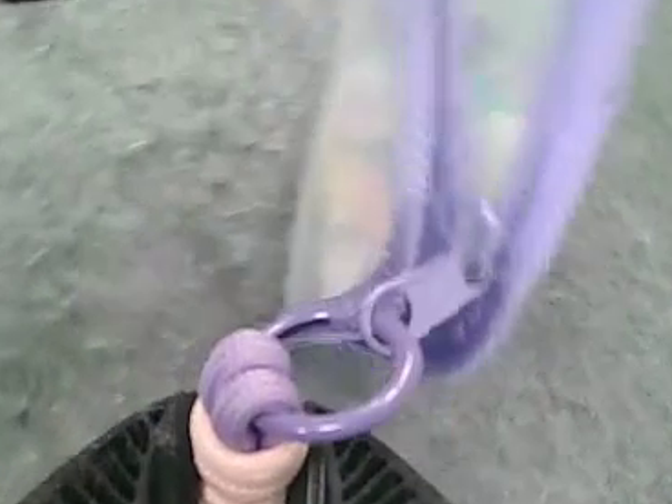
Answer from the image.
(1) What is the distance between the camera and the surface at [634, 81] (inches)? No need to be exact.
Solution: roughly 16 inches
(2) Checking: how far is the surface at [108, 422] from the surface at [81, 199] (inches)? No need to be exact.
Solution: roughly 3 inches
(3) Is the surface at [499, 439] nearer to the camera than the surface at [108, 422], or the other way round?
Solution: the surface at [108, 422]
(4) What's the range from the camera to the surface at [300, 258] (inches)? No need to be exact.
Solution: roughly 13 inches
